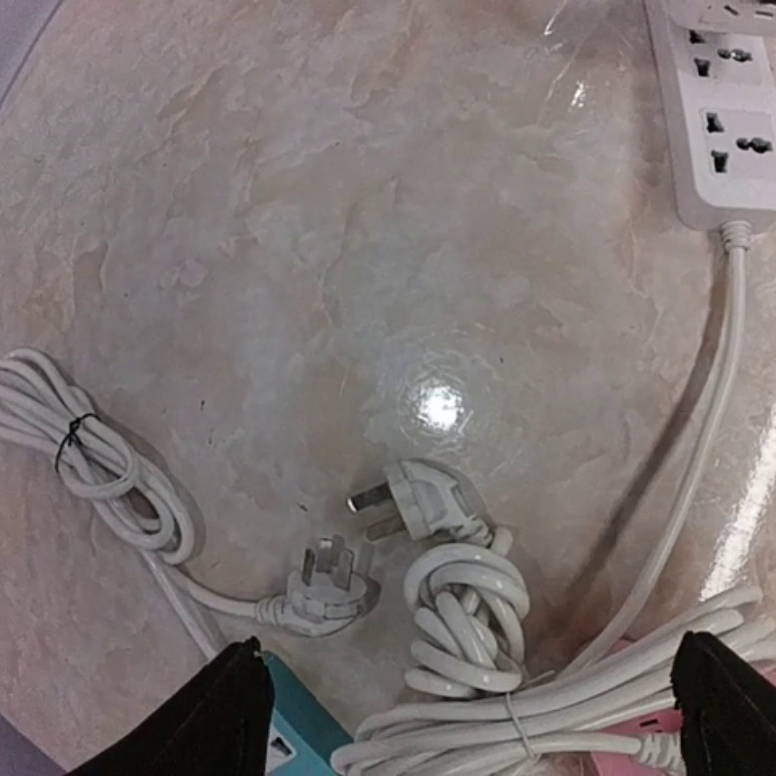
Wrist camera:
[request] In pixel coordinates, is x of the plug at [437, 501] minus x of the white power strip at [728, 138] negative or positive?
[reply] Negative.
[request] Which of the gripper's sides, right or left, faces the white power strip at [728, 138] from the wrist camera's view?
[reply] Right.
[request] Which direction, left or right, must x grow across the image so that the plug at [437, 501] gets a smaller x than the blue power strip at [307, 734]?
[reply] Left.
